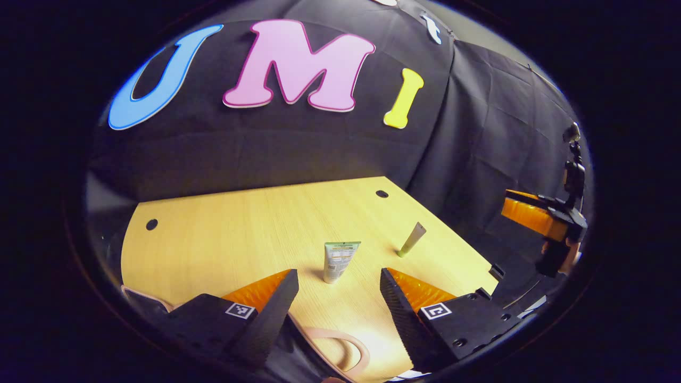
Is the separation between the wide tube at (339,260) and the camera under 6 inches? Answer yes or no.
no
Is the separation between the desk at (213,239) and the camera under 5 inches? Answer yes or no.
no
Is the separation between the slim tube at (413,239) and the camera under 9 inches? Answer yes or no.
no
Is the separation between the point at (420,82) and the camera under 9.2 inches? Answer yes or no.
no
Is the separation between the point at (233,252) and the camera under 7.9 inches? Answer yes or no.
no
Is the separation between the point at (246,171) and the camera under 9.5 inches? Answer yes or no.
no
